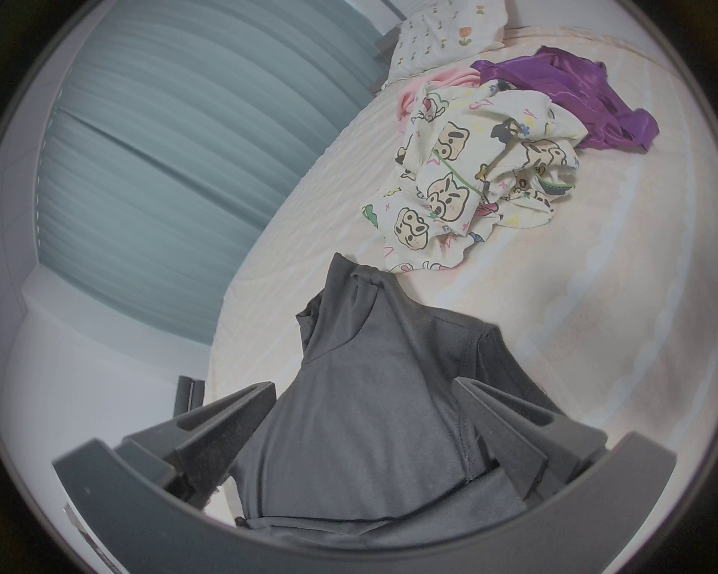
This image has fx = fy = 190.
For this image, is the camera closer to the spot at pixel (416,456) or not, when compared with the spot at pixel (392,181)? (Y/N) Y.
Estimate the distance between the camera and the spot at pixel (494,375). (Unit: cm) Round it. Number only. 11
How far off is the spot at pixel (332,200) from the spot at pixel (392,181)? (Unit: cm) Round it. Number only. 27
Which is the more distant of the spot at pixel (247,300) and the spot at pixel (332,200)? spot at pixel (247,300)
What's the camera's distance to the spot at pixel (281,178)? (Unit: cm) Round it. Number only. 118
